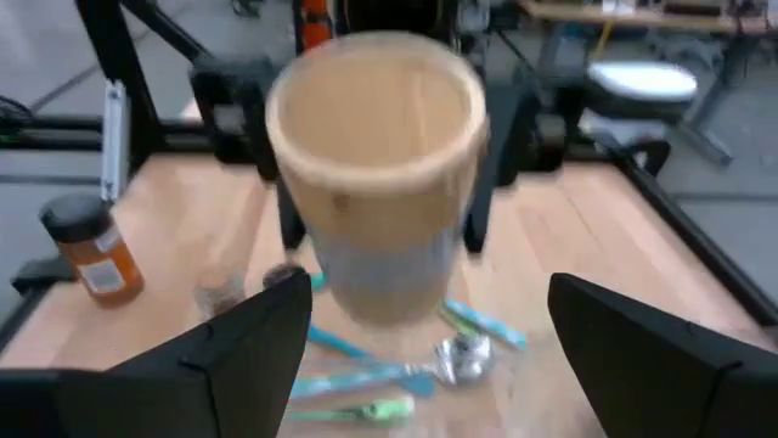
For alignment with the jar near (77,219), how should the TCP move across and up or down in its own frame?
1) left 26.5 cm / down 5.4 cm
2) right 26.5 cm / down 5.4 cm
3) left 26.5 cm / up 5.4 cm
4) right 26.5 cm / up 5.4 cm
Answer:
1)
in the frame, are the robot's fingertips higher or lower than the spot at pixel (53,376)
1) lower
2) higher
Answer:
2)
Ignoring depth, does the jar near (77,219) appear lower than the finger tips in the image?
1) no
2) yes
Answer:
1)
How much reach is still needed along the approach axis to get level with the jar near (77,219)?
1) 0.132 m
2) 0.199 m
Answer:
2)
